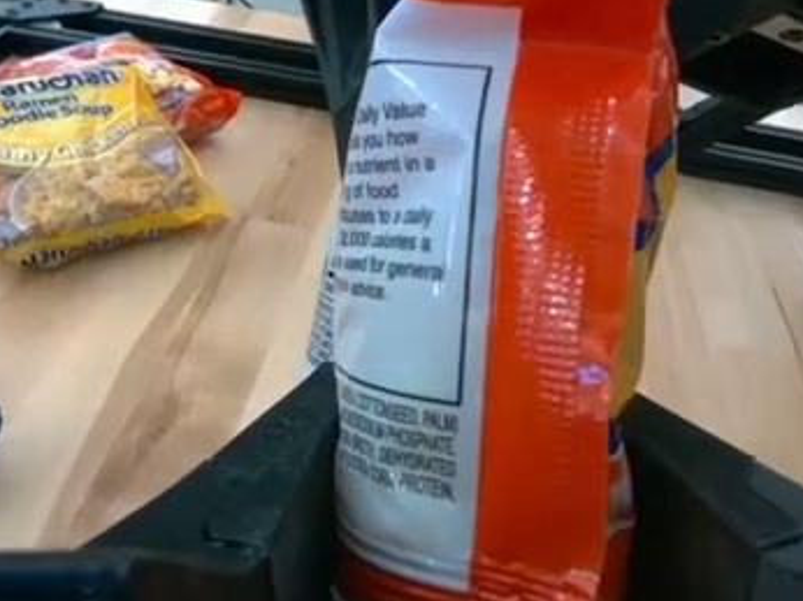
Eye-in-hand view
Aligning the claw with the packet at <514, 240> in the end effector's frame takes 0 cm to the right and 3 cm up.
